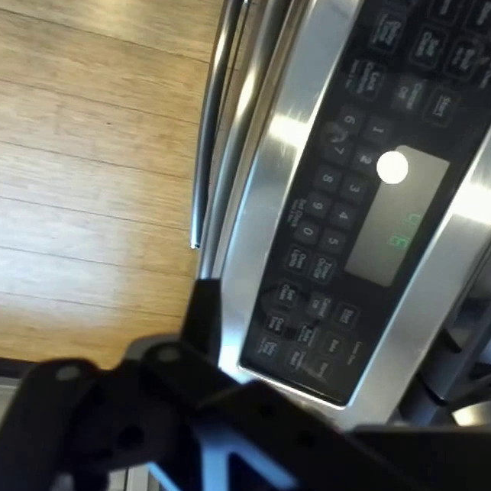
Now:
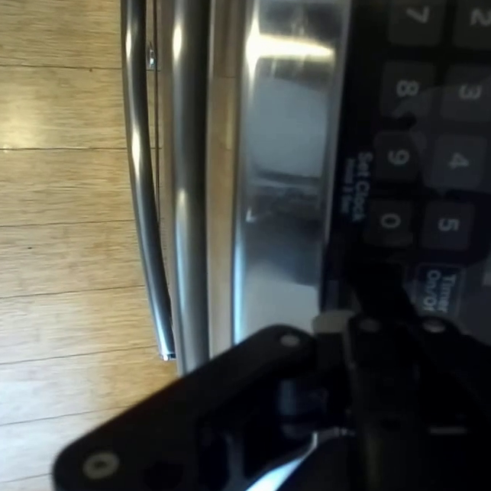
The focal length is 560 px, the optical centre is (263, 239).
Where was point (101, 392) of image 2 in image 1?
[135, 253]
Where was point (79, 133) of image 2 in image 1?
[172, 39]
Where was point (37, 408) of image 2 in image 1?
[83, 250]
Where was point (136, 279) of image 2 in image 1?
[185, 173]
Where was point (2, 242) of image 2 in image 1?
[88, 112]
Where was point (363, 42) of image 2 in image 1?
[312, 155]
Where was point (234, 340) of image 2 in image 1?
[225, 261]
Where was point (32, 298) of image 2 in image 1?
[101, 164]
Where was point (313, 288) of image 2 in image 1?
[265, 250]
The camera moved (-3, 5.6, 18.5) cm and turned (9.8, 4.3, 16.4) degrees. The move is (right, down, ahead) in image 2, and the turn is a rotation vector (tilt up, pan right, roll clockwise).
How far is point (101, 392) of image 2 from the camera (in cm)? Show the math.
Same point in image 1: (135, 253)
Lens distortion: small
Corrected for the turn = (135, 253) rotated by (-9.8, -4.3, -16.4) degrees = (110, 394)
Shift in x = 110 - 101 = 9 px, too small to triangulate
Depth ≈ 117.1 cm
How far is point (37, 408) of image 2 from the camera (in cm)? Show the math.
Same point in image 1: (83, 250)
Lens distortion: small
Corrected for the turn = (83, 250) rotated by (-9.8, -4.3, -16.4) degrees = (56, 407)
Shift in x = 56 - 37 = 19 px
Pixels from centre = 56 - 263 = -207 px
Depth = (focal length × move right - pixels from centre × move ahead) / shift = (560 × (-3) - (-207) × 18.5) / 19 = (-1680 - (-3829.5)) / 19 = 2149.5 / 19 = 113.1 cm
